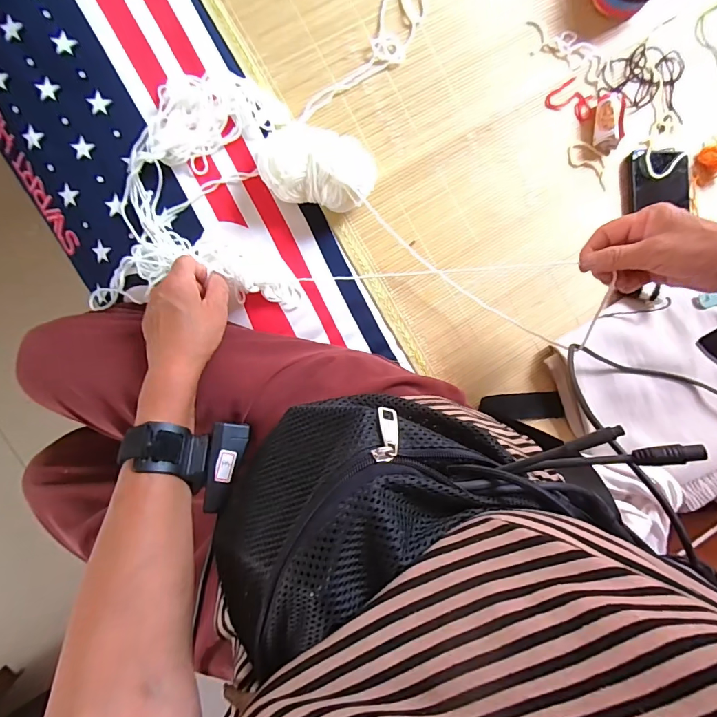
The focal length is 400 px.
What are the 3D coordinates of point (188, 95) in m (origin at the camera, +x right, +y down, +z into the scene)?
(-0.175, -0.271, 0.416)

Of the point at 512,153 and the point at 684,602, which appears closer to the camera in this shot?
the point at 684,602

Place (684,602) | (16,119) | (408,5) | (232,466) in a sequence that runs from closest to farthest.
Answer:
(684,602) < (232,466) < (16,119) < (408,5)

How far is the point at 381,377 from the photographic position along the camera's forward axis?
0.358 m

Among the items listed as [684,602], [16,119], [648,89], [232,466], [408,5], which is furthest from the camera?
[648,89]

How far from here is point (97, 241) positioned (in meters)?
0.422

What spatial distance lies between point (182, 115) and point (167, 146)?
3.8 cm

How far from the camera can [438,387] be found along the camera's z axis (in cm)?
36.7

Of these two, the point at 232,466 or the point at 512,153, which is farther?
the point at 512,153

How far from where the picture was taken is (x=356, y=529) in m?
0.202

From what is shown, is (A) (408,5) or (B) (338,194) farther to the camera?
(A) (408,5)

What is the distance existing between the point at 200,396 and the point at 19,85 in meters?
0.369

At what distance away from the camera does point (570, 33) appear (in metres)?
0.485

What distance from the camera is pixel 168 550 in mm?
267

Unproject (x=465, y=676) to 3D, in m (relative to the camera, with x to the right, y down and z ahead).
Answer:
(0.043, 0.128, 0.163)

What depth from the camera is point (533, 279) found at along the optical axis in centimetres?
48.4

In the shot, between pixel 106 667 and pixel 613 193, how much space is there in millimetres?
656

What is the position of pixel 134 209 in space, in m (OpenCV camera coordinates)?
(-0.230, -0.153, 0.416)

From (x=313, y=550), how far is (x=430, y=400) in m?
0.172

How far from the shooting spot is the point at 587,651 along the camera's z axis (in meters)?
0.150

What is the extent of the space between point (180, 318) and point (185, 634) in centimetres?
22.7

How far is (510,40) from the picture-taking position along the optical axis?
48.1cm

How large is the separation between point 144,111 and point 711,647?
55.6 cm
